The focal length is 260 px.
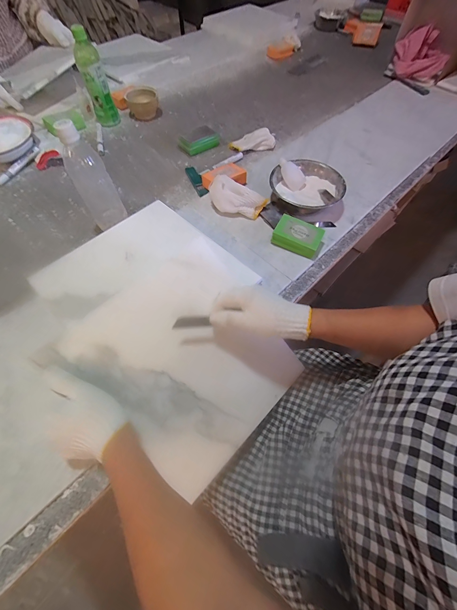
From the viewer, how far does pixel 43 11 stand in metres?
0.812

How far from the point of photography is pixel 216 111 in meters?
0.846

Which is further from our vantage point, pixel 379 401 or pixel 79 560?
pixel 79 560

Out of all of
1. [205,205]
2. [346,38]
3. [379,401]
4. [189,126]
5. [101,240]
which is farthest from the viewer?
[346,38]

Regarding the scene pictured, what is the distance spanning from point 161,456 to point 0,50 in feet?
4.222

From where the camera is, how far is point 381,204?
0.629 m

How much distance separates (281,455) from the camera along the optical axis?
0.413 meters

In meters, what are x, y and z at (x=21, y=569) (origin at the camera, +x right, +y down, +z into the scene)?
(-0.244, 0.311, 0.310)

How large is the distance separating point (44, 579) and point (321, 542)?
3.458 feet

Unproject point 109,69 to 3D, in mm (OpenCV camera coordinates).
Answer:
(-401, -791, 886)

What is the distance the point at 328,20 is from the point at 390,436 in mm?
1699

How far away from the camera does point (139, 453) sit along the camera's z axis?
0.989 ft

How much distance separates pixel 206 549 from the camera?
22.1 cm

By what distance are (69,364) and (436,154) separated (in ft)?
3.312

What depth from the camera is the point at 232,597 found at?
0.199m

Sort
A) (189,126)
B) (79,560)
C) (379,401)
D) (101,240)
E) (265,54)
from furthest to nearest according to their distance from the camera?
(265,54), (79,560), (189,126), (101,240), (379,401)

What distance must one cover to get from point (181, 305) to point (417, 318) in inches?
12.90

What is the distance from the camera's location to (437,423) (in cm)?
17.8

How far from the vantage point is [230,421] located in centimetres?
41.6

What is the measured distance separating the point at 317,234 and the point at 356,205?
0.184m

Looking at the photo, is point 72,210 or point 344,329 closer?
point 344,329

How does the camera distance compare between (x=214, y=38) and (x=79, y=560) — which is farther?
(x=214, y=38)

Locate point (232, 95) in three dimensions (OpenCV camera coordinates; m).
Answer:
(0.014, -0.705, 0.887)
